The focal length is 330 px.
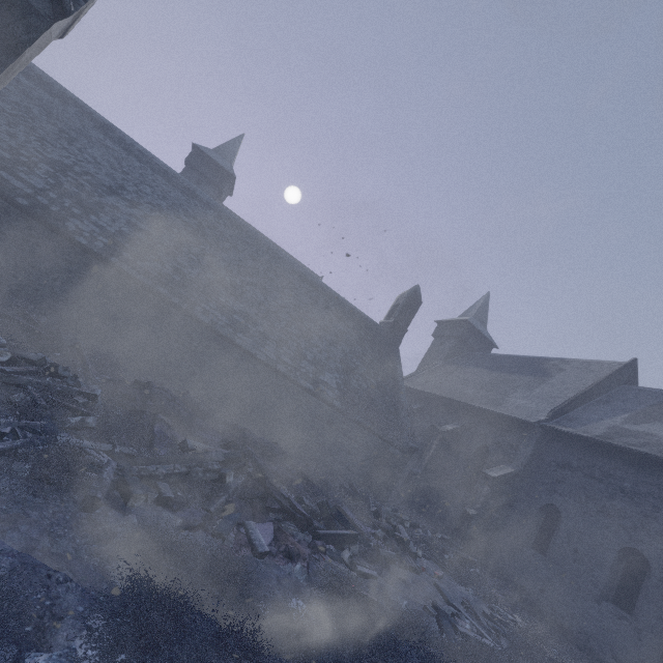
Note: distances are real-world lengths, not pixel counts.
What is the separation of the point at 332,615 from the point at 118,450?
13.8 feet

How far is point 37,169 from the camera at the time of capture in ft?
40.8

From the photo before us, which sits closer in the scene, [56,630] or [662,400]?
[56,630]

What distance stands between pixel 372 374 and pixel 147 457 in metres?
13.6

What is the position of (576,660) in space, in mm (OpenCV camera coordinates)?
(7096, 9527, 9602)

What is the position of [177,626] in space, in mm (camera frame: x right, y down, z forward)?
(-1406, 2693, 3029)

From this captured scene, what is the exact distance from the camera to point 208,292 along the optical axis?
1407 centimetres

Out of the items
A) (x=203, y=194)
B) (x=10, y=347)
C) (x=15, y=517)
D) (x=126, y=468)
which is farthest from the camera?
(x=203, y=194)

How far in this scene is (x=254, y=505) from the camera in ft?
22.3

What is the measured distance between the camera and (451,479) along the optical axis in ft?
59.3

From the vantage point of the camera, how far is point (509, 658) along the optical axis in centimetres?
701

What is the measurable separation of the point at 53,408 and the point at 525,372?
931 inches

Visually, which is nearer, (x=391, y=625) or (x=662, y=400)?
(x=391, y=625)

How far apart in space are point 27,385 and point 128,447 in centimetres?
188

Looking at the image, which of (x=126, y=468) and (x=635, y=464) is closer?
(x=126, y=468)

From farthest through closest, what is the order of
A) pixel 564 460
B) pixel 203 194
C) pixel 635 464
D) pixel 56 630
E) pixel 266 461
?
pixel 203 194
pixel 564 460
pixel 635 464
pixel 266 461
pixel 56 630

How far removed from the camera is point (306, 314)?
58.3 feet

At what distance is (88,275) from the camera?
464 inches

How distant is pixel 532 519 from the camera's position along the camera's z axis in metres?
14.0

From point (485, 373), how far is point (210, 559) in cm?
2321

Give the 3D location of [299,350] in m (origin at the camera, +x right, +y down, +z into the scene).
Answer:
(-1.48, 0.90, 15.52)

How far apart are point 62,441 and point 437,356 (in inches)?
1131

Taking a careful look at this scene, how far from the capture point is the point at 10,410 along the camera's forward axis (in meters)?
4.85
